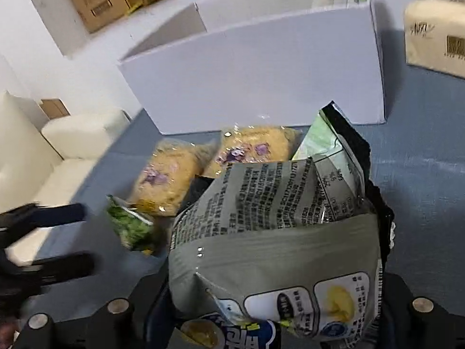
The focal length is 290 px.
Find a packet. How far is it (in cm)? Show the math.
Position in the image: (242, 144)
Endpoints: (215, 154), (297, 134)
Span in pixels = √((297 - 215)² + (154 - 134)²) = 84 px
Real span ≈ 8.0 cm
Distance = focal length × real span / span in pixels = 290 × 8.0 / 84 = 27.6 cm
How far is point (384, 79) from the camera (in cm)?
30.9
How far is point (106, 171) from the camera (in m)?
0.367
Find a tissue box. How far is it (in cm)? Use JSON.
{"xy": [462, 32], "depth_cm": 22.8}
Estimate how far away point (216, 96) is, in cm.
29.4
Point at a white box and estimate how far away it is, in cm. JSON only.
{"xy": [248, 56], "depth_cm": 24.5}
